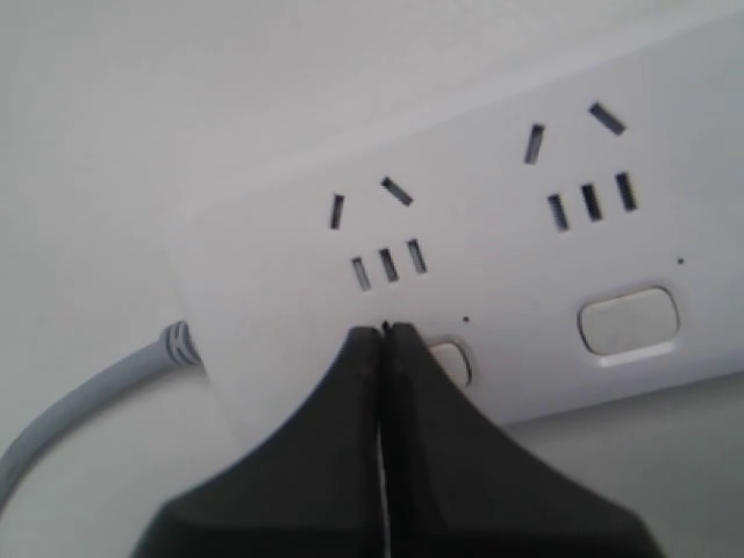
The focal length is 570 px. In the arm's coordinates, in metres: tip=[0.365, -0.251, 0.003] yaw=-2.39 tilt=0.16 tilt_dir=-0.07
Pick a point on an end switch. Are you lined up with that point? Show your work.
End switch: pixel (453, 362)
Going straight down, the gripper lands at: (390, 338)
Offset right in the image ≈ 0.015 m
Offset up in the image ≈ 0.005 m, ignoring height (the point only appears below the landing spot because of the viewpoint)
Image right, in the arm's axes = (cos(yaw), sin(yaw)) = (cos(-2.39), sin(-2.39)) = (-0.731, -0.683)
Image up, in the arm's axes = (-sin(yaw), cos(yaw)) = (0.683, -0.731)
Move = offset right × image right + offset up × image up = 0.015 × (-0.731, -0.683) + 0.005 × (0.683, -0.731) = (-0.008, -0.014) m
Goal = tip + move = (0.365, -0.251) + (-0.008, -0.014) = (0.357, -0.265) m
Distance to move = √((-0.008)² + (-0.014)²) = 0.016 m
Lined up (within 0.02 m)? 0.016 < 0.02, so yes
